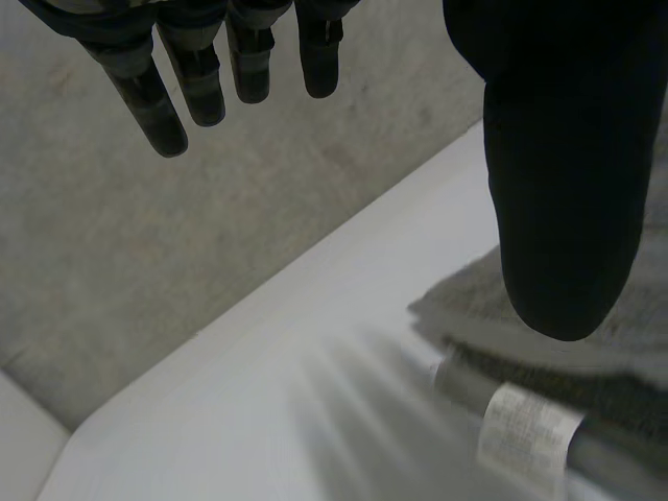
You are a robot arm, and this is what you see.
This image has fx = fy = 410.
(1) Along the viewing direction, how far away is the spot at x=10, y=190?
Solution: ~56.4 cm
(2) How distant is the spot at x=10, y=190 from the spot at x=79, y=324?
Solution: ~21.1 cm
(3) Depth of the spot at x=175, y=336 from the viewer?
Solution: ~65.9 cm
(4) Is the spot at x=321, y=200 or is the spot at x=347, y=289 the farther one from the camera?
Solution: the spot at x=321, y=200
